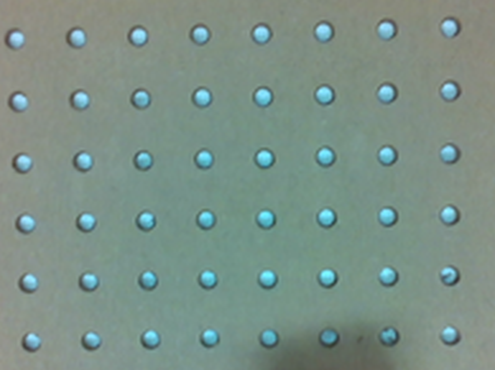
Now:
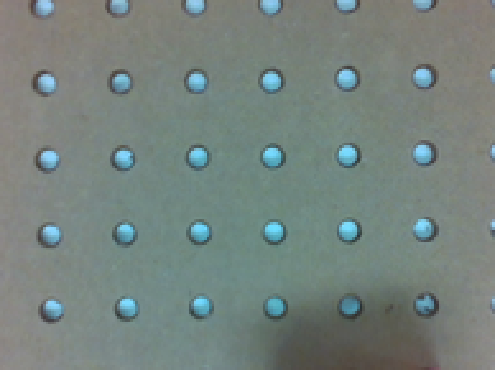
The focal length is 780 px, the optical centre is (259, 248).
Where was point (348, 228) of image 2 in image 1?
[326, 275]
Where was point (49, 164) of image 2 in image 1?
[87, 226]
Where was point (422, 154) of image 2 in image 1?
[386, 216]
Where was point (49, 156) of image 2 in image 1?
[87, 219]
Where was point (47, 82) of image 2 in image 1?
[84, 161]
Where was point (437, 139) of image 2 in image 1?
[398, 204]
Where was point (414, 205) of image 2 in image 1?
[379, 257]
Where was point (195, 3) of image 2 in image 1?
[202, 96]
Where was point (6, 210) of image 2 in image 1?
[54, 262]
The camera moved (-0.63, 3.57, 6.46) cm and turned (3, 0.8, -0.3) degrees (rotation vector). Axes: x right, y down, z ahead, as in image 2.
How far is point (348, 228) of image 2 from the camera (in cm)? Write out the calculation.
Same point in image 1: (326, 275)
Lens distortion: small
Without the rotation = (326, 275) rotated by (-3, -0.8, 0.3) degrees = (315, 316)
Disparity in y = 316 - 228 = 88 px
Pixels from centre = 316 - 248 = 68 px
Depth = (focal length · move down - pixels from centre · move ahead) / disparity = (780 · 3.57 - 68 · 6.46) / 88 = (2784.6 - 439.28) / 88 = 2345.32 / 88 = 26.7 cm
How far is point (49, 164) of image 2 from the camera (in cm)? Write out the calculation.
Same point in image 1: (87, 226)
Lens distortion: small
Without the rotation = (87, 226) rotated by (-3, -0.8, 0.3) degrees = (76, 266)
Disparity in y = 266 - 164 = 102 px
Pixels from centre = 266 - 248 = 18 px
Depth = (focal length · move down - pixels from centre · move ahead) / disparity = (780 · 3.57 - 18 · 6.46) / 102 = (2784.6 - 116.28) / 102 = 2668.32 / 102 = 26.2 cm
